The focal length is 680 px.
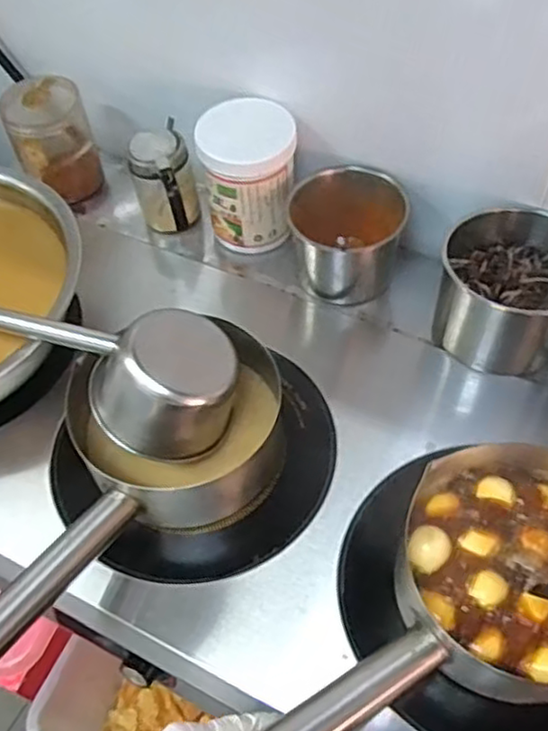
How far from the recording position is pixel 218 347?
2.115 feet

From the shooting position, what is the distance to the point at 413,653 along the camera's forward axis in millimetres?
512

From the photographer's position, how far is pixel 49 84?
0.913 metres

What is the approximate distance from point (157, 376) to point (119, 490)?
0.110m

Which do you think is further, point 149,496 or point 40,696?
point 40,696

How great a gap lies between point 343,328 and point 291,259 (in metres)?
0.112

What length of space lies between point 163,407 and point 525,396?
45.7 cm

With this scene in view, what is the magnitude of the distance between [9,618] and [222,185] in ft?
1.691

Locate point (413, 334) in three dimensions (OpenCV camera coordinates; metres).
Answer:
(0.176, -0.034, 0.872)

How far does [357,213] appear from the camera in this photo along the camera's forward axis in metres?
0.834

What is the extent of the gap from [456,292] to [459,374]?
13.2 centimetres

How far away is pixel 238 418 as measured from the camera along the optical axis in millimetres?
703

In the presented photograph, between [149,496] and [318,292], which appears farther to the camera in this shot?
[318,292]

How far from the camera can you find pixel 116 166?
3.387ft

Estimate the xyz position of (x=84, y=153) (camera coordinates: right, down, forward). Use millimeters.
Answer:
(-254, -276, 943)

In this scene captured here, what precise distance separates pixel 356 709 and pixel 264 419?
0.316 meters

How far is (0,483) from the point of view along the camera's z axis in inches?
39.96

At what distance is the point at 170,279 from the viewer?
0.974m

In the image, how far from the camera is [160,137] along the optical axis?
0.872 metres

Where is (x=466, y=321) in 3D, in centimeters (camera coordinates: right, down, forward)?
(21.1, -4.3, 75.9)
